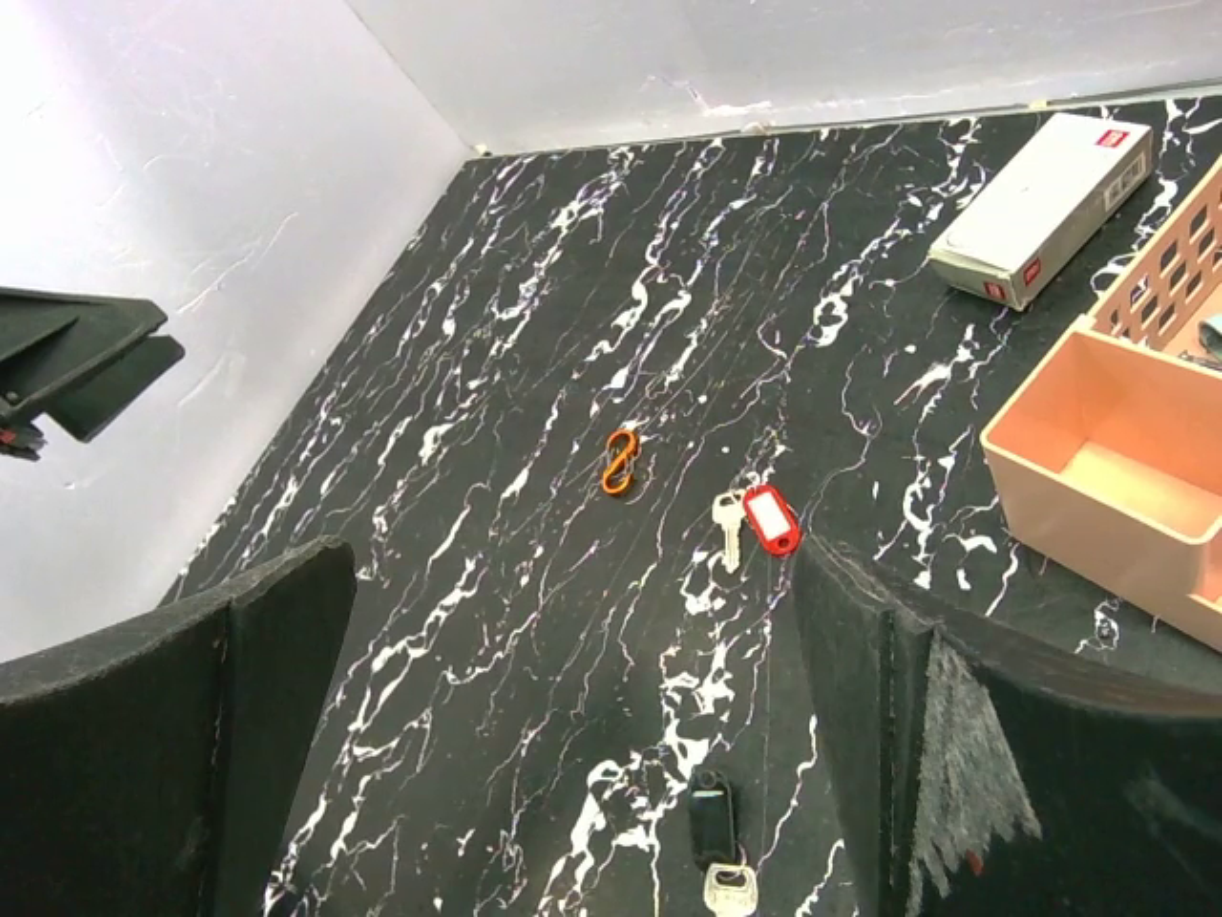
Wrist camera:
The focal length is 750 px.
Operator: Suppose the image were accidentally flipped top-to-bottom. On which side of centre would the white box @ <1083, 163> then be, right or left?
1: left
2: right
Robot: 2
Operator: Between the white box @ <1083, 163> and the image centre, which has the smaller pixel x-coordinate, the centre or the object?
1: the centre
2: the object
Robot: 1
